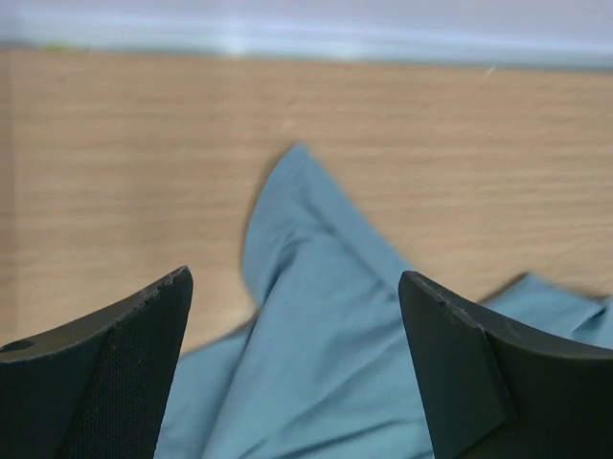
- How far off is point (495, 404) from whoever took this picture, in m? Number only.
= 0.08
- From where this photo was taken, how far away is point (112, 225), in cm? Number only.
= 38
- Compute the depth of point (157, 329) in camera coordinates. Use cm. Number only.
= 11
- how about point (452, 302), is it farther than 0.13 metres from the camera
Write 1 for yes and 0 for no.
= 0
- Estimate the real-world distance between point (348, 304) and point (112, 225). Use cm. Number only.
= 26
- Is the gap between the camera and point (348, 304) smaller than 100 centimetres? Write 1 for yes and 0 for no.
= 1
